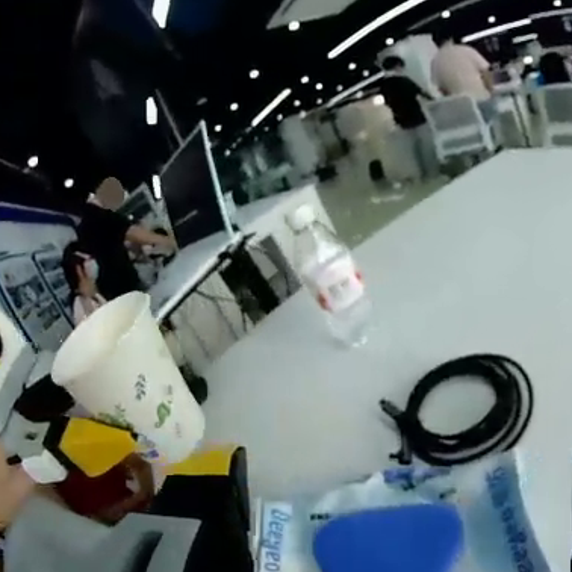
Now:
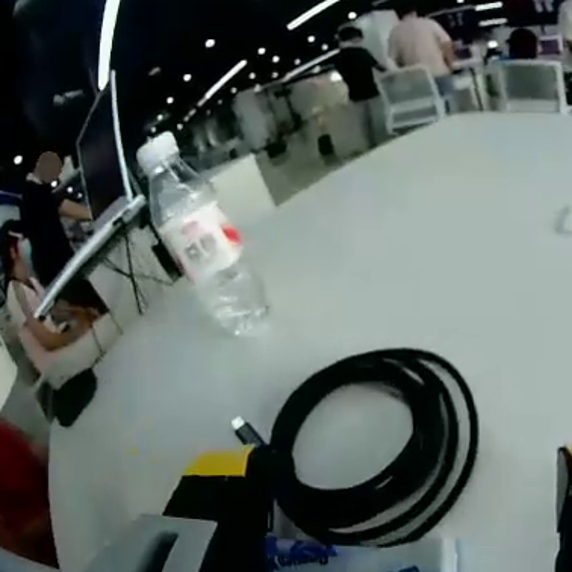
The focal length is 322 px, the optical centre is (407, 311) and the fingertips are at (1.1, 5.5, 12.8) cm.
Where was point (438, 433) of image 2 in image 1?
[511, 398]
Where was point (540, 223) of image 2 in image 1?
out of view
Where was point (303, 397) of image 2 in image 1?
[425, 384]
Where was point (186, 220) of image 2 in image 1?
[330, 267]
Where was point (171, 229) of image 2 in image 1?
[313, 272]
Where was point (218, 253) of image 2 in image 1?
[352, 291]
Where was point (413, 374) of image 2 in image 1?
[497, 369]
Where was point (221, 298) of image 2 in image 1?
[350, 321]
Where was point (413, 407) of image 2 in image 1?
[496, 386]
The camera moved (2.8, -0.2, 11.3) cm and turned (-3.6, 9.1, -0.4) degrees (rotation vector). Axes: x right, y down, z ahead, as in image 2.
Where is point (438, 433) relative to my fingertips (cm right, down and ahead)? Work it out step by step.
Same point in image 1: (511, 398)
Lens distortion: small
With the camera's turn undone = (511, 398) rotated by (3.6, -9.1, 0.4) degrees = (455, 374)
Parallax in y = 374 - 433 = -59 px
Pixels from centre = 374 - 311 = 63 px
Depth = (focal length × move down - pixels from centre × move ahead) / parallax = (322 × (-0.2) - 63 × 11.3) / (-59) = (-64.4 - 711.9) / (-59) = -776.3 / (-59) = 13.2 cm
Right of the camera ≈ 1.3 cm
Down from the camera ≈ 5.3 cm
From the fingertips = (right, down, depth) - fingertips = (1.3, 5.3, 13.2) - (1.1, 5.5, 12.8) = (0.2, -0.2, 0.4) cm
Between the fingers? yes
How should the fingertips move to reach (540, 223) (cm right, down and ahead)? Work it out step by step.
Same point in image 1: out of view, so can't triangulate
Estimated depth ≈ 26.5 cm
Right of the camera ≈ 12.0 cm
Down from the camera ≈ -8.0 cm
From the fingertips = (right, down, depth) - fingertips = (12.0, -8.0, 26.5) - (1.1, 5.5, 12.8) = (10.9, -13.5, 13.7) cm
Between the fingers? no
